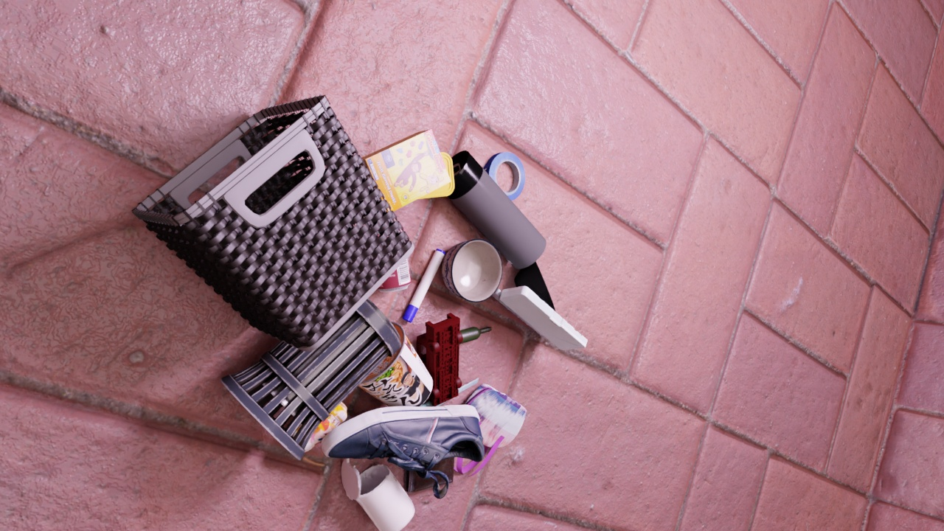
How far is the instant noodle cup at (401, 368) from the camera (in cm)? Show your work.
Opposite edges: (400, 326), (365, 391)
True size parallel to the image plane ≈ 12.5 cm
Apparent size = √((400 - 365)² + (391 - 326)²) = 74 px
Focal length ≈ 680 px
Distance = focal length · true size / apparent size = 680 · 12.5 / 74 = 114.9 cm
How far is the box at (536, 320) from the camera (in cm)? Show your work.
Opposite edges: (506, 288), (579, 348)
True size parallel to the image plane ≈ 18.1 cm
Apparent size = √((579 - 506)² + (348 - 288)²) = 94 px
Distance = focal length · true size / apparent size = 680 · 18.1 / 94 = 130.9 cm
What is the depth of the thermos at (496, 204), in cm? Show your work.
Opposite edges: (452, 157), (540, 256)
True size parallel to the image plane ≈ 24.6 cm
Apparent size = √((540 - 452)² + (256 - 157)²) = 132 px
Distance = focal length · true size / apparent size = 680 · 24.6 / 132 = 126.7 cm
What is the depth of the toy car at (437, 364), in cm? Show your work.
Opposite edges: (437, 322), (439, 404)
True size parallel to the image plane ≈ 14.7 cm
Apparent size = √((439 - 437)² + (404 - 322)²) = 82 px
Distance = focal length · true size / apparent size = 680 · 14.7 / 82 = 121.9 cm
